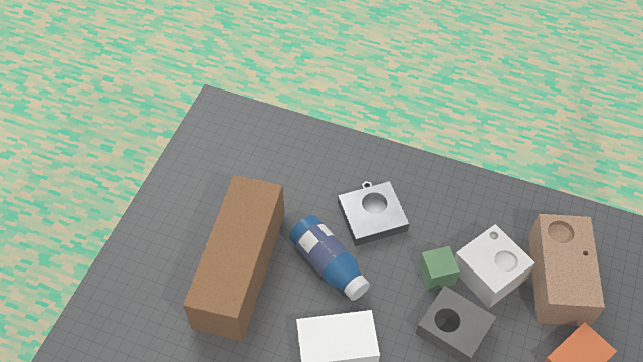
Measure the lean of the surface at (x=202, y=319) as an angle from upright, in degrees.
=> Around 0°
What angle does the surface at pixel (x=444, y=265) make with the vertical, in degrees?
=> Around 90°
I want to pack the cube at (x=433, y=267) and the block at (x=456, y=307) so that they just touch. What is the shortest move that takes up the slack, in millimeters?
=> Around 9 millimeters
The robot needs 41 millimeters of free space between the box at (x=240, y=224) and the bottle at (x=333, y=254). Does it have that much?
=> No
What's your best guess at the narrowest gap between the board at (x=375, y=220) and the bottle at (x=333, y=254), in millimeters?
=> Around 21 millimeters
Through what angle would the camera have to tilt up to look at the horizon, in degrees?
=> Around 56°
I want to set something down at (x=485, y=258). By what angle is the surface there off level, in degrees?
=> Around 0°
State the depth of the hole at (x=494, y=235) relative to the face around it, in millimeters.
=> Around 6 millimeters
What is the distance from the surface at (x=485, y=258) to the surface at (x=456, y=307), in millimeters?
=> Around 71 millimeters
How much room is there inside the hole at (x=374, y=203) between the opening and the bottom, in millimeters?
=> Around 15 millimeters
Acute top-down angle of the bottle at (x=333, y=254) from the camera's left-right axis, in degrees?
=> Around 52°
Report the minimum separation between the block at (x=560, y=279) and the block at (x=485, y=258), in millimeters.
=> Around 7 millimeters
